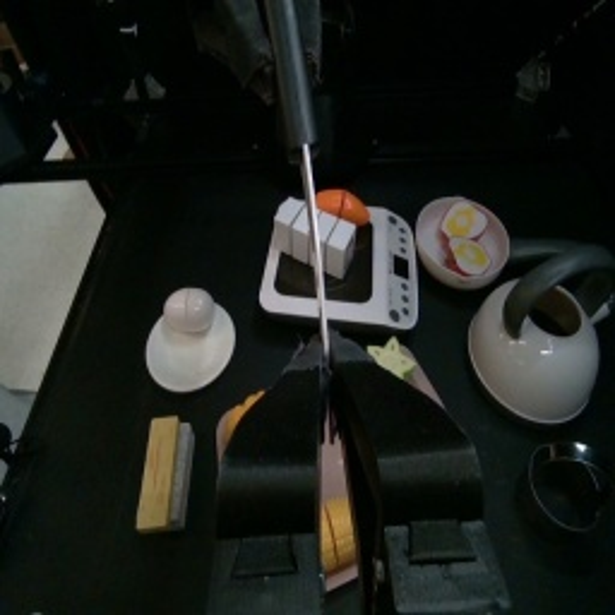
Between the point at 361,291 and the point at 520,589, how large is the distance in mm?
277

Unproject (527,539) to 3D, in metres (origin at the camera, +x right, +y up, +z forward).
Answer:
(0.205, -0.161, 0.347)

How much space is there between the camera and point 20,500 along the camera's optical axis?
36.2cm

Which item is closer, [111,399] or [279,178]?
[111,399]

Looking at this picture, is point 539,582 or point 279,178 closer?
point 539,582

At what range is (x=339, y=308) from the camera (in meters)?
0.461

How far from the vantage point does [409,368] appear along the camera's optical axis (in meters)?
0.417

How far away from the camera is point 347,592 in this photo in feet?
1.064

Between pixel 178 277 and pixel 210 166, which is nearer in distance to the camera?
pixel 178 277

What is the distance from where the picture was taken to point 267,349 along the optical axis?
45.8 cm

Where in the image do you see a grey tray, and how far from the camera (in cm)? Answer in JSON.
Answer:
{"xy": [337, 294], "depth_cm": 47.5}

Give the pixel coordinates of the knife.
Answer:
(301,145)

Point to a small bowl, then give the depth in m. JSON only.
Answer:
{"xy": [462, 234], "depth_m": 0.552}

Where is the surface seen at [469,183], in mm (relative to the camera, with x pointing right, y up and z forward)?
(289, 166, 667)

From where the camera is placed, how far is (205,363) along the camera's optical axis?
44.0 cm

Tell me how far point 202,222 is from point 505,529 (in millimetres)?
493

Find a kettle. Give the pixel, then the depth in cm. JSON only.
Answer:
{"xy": [541, 337], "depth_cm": 39.5}

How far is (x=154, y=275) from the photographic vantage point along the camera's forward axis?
528 mm

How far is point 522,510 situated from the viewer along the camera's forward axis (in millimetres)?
359

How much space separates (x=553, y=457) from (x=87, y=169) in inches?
28.01

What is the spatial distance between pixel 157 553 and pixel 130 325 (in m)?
0.224
